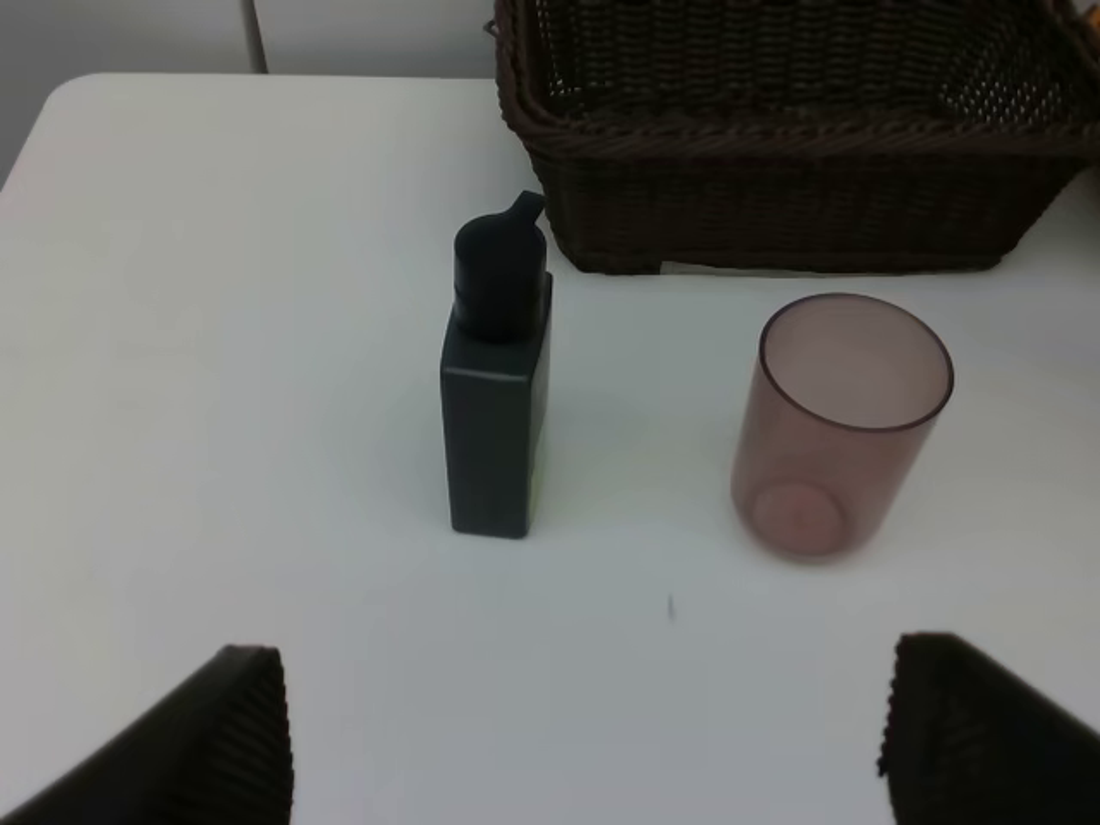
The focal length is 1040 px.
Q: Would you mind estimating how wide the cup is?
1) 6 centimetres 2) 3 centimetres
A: 1
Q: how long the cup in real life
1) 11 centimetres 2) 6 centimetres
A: 1
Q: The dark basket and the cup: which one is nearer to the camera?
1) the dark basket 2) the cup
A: 2
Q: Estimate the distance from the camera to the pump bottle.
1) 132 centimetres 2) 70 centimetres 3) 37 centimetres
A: 3
